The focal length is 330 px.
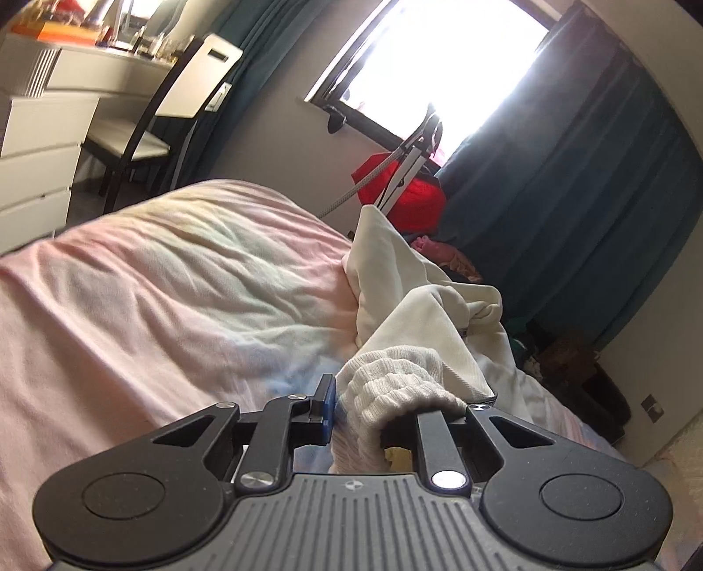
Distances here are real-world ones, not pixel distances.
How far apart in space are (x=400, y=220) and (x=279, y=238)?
3.075 ft

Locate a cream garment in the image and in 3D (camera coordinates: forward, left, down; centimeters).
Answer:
(395, 264), at (48.0, -6.0, -6.6)

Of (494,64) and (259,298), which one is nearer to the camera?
(259,298)

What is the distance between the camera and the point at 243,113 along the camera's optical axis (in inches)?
57.33

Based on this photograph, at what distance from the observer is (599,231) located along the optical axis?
1443mm

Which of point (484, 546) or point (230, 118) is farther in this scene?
point (230, 118)

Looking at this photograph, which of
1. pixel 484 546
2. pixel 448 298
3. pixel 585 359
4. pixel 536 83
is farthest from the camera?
pixel 585 359

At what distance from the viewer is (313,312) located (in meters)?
0.432

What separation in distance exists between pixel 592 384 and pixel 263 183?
2.255 metres

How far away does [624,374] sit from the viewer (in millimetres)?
1491

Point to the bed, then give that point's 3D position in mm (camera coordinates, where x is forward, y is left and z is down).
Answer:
(154, 286), at (269, 191, -21)

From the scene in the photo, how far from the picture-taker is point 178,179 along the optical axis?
153.5 cm

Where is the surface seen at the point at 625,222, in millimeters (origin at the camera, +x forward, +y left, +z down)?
(1404, -1617, -517)

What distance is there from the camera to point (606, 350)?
1740mm

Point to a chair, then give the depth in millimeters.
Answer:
(175, 110), 945 millimeters

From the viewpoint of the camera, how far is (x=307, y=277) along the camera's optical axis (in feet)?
1.564

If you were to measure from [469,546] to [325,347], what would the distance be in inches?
13.93

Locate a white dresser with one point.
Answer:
(39, 145)

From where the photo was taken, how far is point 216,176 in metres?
1.636

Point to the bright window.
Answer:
[439,66]

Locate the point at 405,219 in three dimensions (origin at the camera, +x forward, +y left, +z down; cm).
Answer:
(133.8, -21.5, -37.4)

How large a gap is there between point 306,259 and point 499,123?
1.415m
